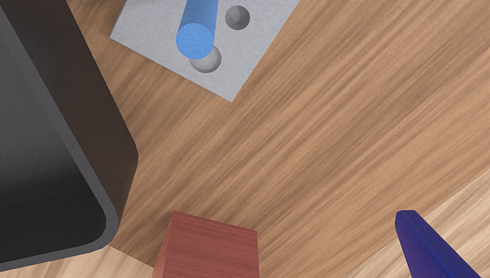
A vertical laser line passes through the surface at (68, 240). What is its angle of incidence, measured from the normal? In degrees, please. 90
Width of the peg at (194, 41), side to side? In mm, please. 9
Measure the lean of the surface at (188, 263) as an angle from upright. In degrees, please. 0
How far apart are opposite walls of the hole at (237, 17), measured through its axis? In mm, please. 9
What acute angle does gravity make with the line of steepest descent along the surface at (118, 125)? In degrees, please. 0
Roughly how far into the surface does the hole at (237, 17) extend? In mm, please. 6
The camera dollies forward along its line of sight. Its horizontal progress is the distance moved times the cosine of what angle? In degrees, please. 57
